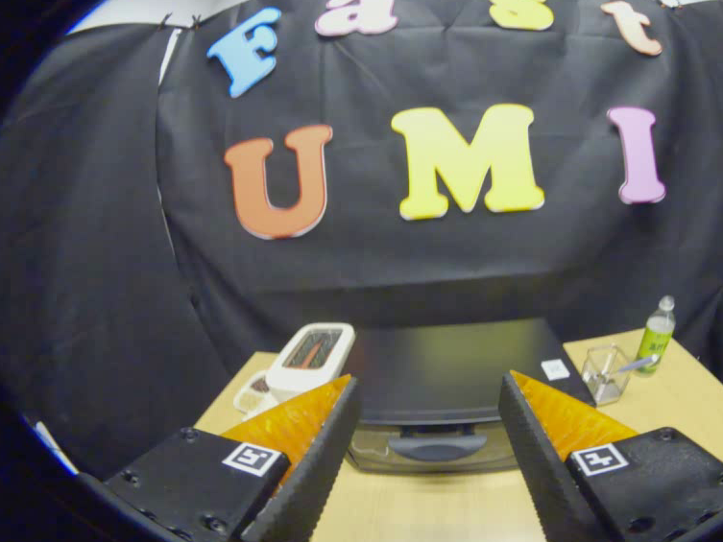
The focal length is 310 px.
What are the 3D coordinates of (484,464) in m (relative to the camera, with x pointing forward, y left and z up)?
(0.329, -0.150, -0.322)

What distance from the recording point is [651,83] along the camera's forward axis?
1.405ft

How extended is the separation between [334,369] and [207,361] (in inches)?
25.23

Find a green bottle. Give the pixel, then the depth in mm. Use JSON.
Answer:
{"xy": [657, 335], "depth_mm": 363}

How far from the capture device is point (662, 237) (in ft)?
1.902

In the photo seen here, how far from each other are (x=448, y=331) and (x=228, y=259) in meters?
0.656

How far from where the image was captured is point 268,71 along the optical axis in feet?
2.313

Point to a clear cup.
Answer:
(604, 372)

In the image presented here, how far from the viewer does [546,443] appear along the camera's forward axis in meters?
0.071

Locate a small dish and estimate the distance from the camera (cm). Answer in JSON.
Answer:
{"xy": [250, 393], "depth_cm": 59.0}

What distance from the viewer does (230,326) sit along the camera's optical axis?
2.895 ft

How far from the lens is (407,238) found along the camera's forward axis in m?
0.742

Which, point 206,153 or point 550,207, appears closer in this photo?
point 550,207

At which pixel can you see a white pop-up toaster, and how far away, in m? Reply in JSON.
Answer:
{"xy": [311, 356], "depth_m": 0.500}

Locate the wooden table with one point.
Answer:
(425,523)

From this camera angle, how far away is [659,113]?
0.459m

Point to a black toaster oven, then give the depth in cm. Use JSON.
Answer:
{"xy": [444, 365], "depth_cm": 38.2}

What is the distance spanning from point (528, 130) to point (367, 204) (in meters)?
0.469

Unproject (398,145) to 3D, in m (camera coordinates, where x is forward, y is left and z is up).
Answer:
(0.702, -0.079, 0.354)

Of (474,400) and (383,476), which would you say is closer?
(474,400)

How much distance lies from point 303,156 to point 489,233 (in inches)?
20.70

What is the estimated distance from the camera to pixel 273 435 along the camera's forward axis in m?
0.094

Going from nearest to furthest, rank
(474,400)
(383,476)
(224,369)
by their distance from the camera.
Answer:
1. (474,400)
2. (383,476)
3. (224,369)
